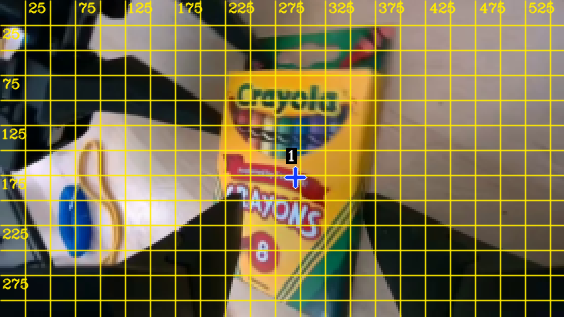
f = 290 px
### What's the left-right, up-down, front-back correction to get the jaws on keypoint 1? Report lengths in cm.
left 0 cm, up 1 cm, forward 1 cm

